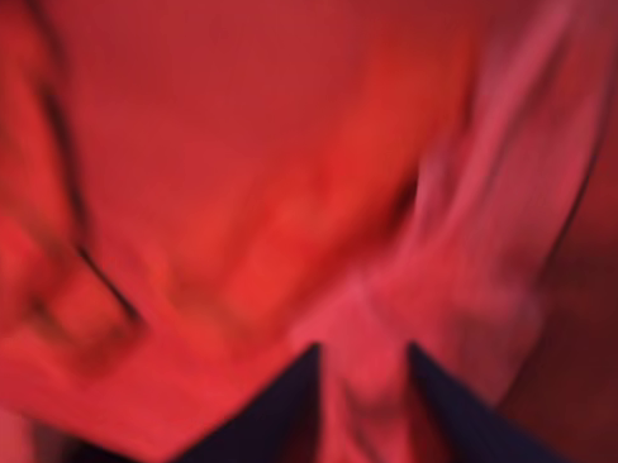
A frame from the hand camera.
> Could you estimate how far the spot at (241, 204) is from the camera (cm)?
approx. 34.2 cm
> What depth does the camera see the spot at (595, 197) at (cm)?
approx. 32.1 cm
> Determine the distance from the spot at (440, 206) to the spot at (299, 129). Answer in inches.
approx. 4.1 in
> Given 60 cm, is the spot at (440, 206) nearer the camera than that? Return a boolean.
true
